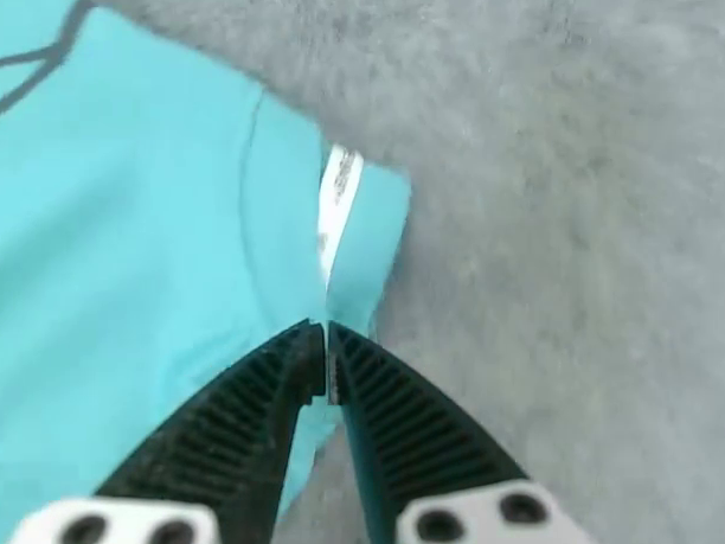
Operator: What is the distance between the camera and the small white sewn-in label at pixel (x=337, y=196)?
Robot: 167mm
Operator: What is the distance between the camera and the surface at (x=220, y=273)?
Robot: 160mm
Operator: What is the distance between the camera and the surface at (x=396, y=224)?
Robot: 175mm
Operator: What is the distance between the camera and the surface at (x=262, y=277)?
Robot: 162mm
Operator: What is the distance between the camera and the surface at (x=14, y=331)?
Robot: 155mm
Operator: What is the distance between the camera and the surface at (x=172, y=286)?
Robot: 160mm
